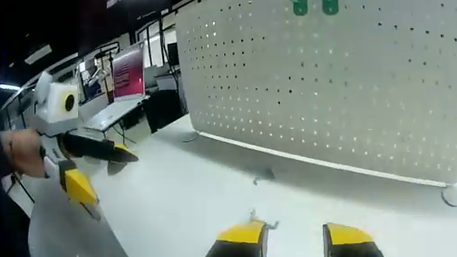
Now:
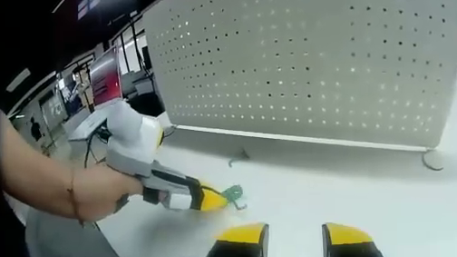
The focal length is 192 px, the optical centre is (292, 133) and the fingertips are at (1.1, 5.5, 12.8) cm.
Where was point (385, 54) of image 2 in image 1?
[416, 89]
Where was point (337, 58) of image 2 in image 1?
[369, 88]
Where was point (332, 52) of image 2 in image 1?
[365, 81]
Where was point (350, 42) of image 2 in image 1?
[384, 73]
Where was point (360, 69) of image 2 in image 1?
[390, 100]
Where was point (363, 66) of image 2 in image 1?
[393, 98]
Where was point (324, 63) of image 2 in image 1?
[355, 91]
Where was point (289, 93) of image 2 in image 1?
[315, 116]
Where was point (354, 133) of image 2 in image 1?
[374, 161]
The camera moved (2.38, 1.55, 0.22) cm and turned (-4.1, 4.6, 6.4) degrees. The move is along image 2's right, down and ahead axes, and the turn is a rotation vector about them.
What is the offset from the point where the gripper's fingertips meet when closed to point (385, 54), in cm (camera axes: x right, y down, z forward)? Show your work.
In image 1: (416, 89)
Lens distortion: too large to triangulate
Depth by eye ≈ 25.9 cm
Right of the camera ≈ 14.8 cm
Down from the camera ≈ -12.5 cm
Offset = (right, down, depth) - fingertips = (14.8, -12.5, 25.9) - (1.1, 5.5, 12.8) = (13.7, -18.0, 13.1) cm
Would closing now pinch that exact spot? no
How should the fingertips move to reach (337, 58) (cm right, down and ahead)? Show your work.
In image 1: (369, 88)
Lens distortion: too large to triangulate
Depth by eye ≈ 28.9 cm
Right of the camera ≈ 7.4 cm
Down from the camera ≈ -12.2 cm
Offset = (right, down, depth) - fingertips = (7.4, -12.2, 28.9) - (1.1, 5.5, 12.8) = (6.3, -17.7, 16.1) cm
Would closing now pinch that exact spot? no
